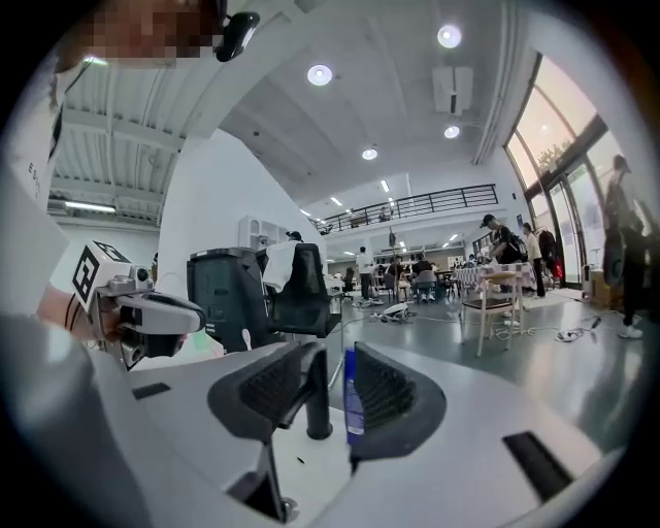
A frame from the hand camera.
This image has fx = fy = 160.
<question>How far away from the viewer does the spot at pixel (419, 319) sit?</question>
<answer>Maybe 224.5 centimetres.</answer>
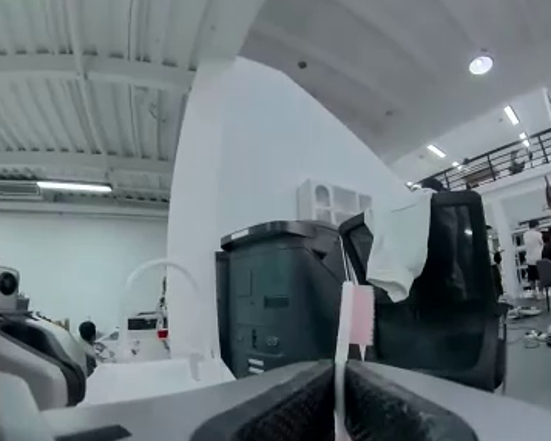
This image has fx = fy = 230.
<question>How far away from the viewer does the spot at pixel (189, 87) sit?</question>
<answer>Maybe 191.2 centimetres.</answer>
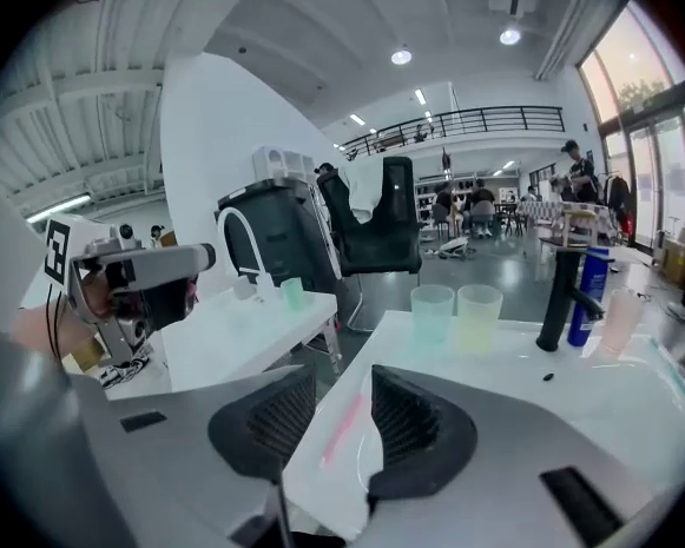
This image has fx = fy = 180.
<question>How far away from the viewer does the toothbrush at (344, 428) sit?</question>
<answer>Maybe 19.0 centimetres.</answer>
